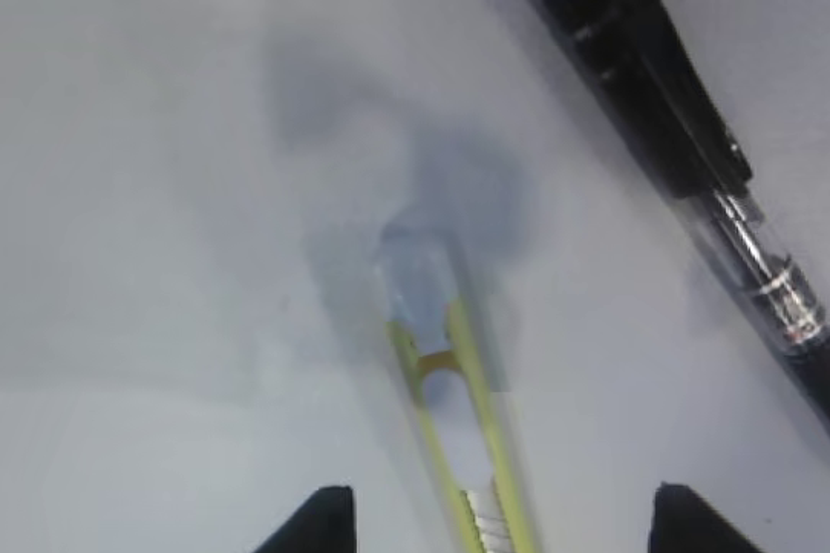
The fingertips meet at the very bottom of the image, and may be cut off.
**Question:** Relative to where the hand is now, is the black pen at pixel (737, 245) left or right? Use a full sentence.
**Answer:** To bring the tool in line with the black pen at pixel (737, 245), nudge it right.

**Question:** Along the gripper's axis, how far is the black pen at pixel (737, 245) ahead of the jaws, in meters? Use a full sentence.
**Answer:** The black pen at pixel (737, 245) lies ahead of the gripper tips, along the gripper axis, by 0.039 meters.

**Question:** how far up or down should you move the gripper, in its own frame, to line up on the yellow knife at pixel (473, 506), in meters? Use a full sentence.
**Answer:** The gripper's vertical error to the yellow knife at pixel (473, 506), expressed in its own frame, is 0.021 meters down.

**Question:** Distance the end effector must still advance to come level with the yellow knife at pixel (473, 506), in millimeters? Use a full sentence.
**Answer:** For the fingertips to be even with the yellow knife at pixel (473, 506), the arm must advance 41 millimeters.

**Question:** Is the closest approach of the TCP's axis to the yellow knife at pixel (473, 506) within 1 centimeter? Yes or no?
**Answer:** no

